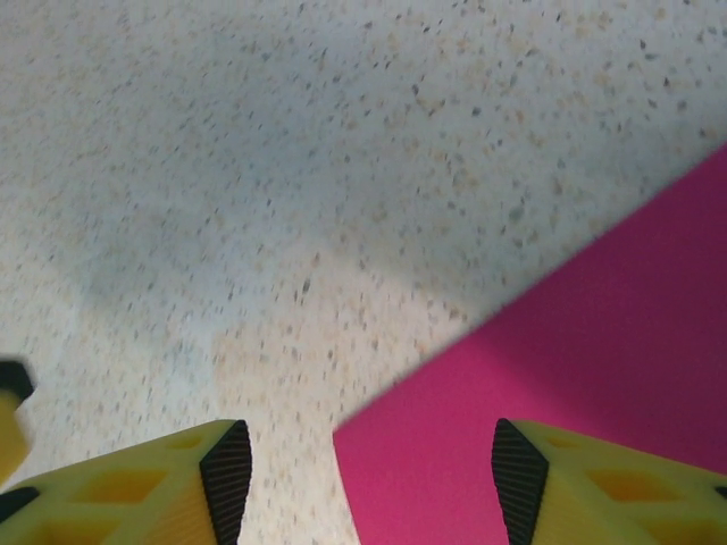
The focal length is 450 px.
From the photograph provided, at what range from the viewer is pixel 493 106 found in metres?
0.151

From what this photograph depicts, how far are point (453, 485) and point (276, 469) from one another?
7.6 centimetres

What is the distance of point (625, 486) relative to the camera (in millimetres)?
69

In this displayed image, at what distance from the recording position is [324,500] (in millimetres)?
174

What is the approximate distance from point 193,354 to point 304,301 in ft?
0.223

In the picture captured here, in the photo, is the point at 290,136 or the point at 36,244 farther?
the point at 36,244

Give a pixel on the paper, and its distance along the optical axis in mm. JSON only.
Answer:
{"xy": [568, 375], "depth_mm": 135}

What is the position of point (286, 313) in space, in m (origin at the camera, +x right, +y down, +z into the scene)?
(-0.033, 0.015, 0.186)

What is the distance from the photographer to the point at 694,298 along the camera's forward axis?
0.121m

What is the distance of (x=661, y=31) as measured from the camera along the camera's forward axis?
0.426 ft

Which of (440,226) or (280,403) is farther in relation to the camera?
(280,403)

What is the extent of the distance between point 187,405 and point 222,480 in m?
0.147

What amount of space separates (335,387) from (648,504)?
127mm

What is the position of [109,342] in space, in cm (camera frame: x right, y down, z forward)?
(-13.8, 3.5, 23.8)

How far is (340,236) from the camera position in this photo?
176 mm

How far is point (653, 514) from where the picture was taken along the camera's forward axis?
0.056 metres

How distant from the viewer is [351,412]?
0.171 metres

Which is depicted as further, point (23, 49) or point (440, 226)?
point (23, 49)
